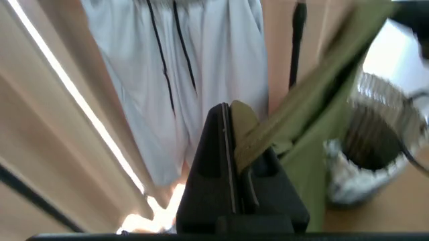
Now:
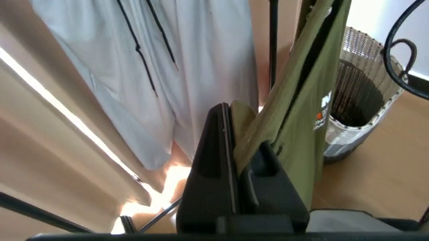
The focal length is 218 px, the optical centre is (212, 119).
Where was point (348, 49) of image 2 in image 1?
[369, 96]
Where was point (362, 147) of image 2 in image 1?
[378, 199]
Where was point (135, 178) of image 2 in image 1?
[142, 191]
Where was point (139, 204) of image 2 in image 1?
[141, 217]
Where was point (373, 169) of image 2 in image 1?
[390, 224]
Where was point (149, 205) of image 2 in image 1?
[151, 219]
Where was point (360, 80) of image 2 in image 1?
[381, 127]
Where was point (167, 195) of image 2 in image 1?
[171, 212]
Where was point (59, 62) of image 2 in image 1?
[97, 73]
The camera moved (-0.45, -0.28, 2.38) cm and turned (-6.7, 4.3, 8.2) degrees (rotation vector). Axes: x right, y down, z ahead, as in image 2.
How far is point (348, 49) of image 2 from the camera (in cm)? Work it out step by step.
Same point in image 1: (369, 96)
Lens distortion: small
Corrected for the turn = (369, 96) rotated by (6.7, -4.3, -8.2) degrees = (342, 51)
Parallax in x = 342 - 348 = -6 px, too small to triangulate
Depth ≈ 88.2 cm
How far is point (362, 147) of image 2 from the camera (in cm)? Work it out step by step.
Same point in image 1: (378, 199)
Lens distortion: small
Corrected for the turn = (378, 199) rotated by (6.7, -4.3, -8.2) degrees = (356, 147)
Parallax in x = 356 - 362 = -6 px, too small to triangulate
Depth ≈ 101.7 cm
